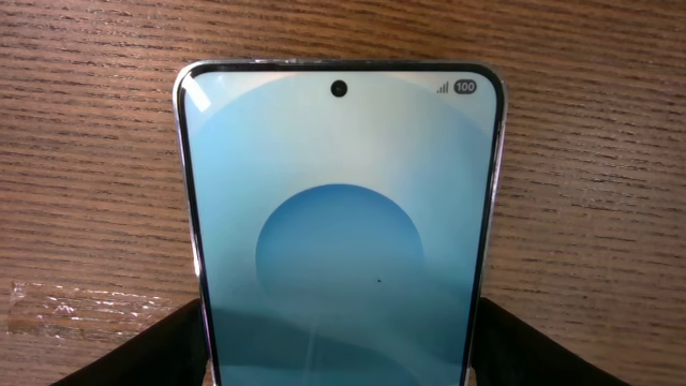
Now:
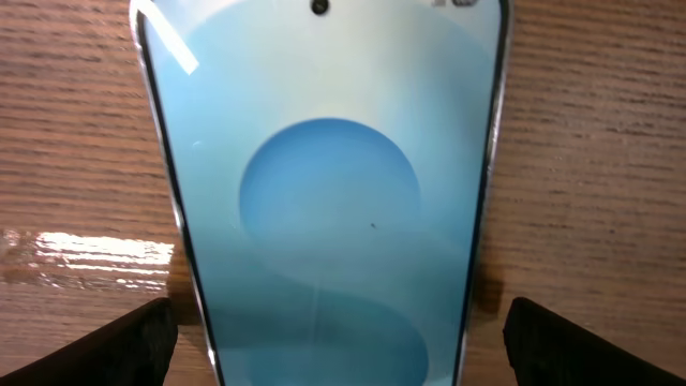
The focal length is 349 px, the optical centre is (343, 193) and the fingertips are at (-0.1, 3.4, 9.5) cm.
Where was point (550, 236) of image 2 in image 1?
[526, 300]
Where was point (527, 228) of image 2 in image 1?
[504, 292]
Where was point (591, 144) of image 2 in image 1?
[558, 217]
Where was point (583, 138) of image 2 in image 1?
[551, 213]
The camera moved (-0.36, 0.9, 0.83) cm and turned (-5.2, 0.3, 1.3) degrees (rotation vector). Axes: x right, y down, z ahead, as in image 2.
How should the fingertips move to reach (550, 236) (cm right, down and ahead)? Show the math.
Same point in image 1: (526, 300)
Lens distortion: small
With the camera's turn undone = (526, 300) rotated by (5.2, -0.3, -1.3) degrees = (522, 262)
Parallax in x = 522 - 550 = -28 px
Pixels from centre = 522 - 343 = 179 px
Depth = (focal length * move right - pixels from centre * move ahead) / parallax = (349 * (-0.36) - 179 * 0.83) / (-28) = (-125.64 - 148.57) / (-28) = -274.21 / (-28) = 9.8 cm
Right of the camera = (x - centre x) * depth / focal length = (550 - 343) * 9.8 / 349 = 5.8 cm
Down from the camera = (y - centre y) * depth / focal length = (236 - 193) * 9.8 / 349 = 1.2 cm
From the fingertips = (right, down, depth) - fingertips = (5.8, 1.2, 9.8) - (-0.1, 3.4, 9.5) = (5.9, -2.2, 0.3) cm
Would the fingertips close on that exact spot? no
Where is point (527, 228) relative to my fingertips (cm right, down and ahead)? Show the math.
Same point in image 1: (504, 292)
Lens distortion: small
With the camera's turn undone = (504, 292) rotated by (5.2, -0.3, -1.3) degrees = (500, 255)
Parallax in x = 500 - 527 = -27 px
Pixels from centre = 500 - 343 = 157 px
Depth = (focal length * move right - pixels from centre * move ahead) / parallax = (349 * (-0.36) - 157 * 0.83) / (-27) = (-125.64 - 130.31) / (-27) = -255.95 / (-27) = 9.5 cm
Right of the camera = (x - centre x) * depth / focal length = (527 - 343) * 9.5 / 349 = 5.0 cm
Down from the camera = (y - centre y) * depth / focal length = (228 - 193) * 9.5 / 349 = 1.0 cm
From the fingertips = (right, down, depth) - fingertips = (5.0, 1.0, 9.5) - (-0.1, 3.4, 9.5) = (5.1, -2.4, 0.0) cm
Would the fingertips close on that exact spot? no
